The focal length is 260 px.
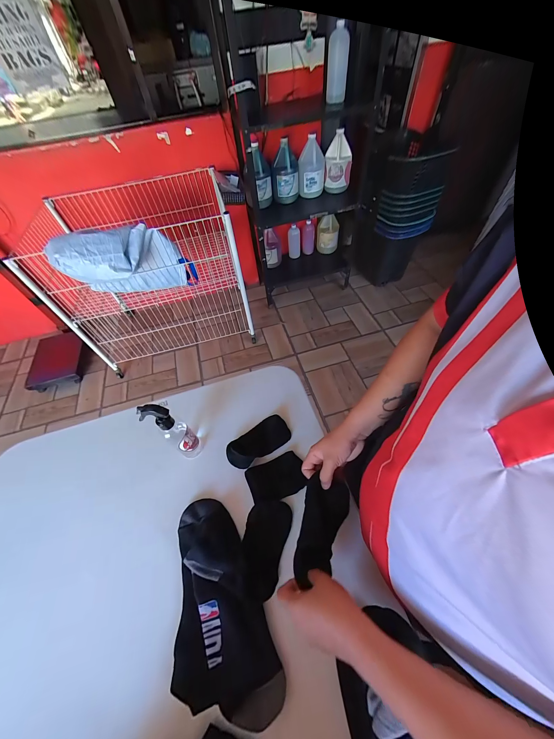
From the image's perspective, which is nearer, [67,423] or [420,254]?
[67,423]

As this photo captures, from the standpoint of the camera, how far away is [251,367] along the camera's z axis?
1594 mm

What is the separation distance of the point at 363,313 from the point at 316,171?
868 millimetres

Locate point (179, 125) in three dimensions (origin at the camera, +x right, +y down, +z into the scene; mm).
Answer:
(-458, -1146, 1212)

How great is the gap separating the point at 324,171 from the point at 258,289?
2.834 feet

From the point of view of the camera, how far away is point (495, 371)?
191 millimetres

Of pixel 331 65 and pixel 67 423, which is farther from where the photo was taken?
pixel 67 423

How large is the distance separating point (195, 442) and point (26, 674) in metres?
0.526

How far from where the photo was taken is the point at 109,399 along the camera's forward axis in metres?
1.521

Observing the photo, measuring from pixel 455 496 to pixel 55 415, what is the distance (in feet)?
6.319

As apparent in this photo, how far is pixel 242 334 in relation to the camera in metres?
1.700

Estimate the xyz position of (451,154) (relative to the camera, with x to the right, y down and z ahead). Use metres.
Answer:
(0.909, -1.123, 1.345)

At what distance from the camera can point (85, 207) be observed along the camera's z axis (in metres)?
1.381

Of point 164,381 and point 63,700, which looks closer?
point 63,700

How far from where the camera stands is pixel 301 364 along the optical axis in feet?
5.142

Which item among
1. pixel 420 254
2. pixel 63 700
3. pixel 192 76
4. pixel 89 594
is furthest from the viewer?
pixel 420 254

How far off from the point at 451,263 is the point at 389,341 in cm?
92.1

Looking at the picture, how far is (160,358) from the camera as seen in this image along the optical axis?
5.364 feet

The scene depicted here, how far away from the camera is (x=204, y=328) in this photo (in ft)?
5.820

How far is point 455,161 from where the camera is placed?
1393mm

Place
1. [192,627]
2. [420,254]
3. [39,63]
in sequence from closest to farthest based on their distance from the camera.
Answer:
[192,627] < [39,63] < [420,254]

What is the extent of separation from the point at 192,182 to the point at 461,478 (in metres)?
1.780

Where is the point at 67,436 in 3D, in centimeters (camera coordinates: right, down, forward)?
(-52.4, 16.6, 64.3)
